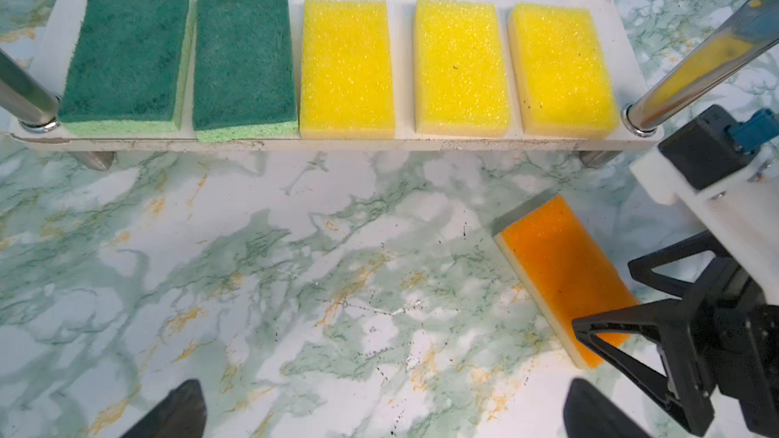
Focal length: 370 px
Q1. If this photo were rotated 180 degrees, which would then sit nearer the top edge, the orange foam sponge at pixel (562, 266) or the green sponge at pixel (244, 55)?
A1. The orange foam sponge.

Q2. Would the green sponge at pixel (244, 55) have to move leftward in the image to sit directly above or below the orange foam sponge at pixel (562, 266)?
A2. No.

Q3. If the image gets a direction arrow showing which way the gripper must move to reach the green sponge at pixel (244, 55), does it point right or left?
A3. Left.

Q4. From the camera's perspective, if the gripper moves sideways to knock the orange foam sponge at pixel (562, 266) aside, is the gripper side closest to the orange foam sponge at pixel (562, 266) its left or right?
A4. Right.

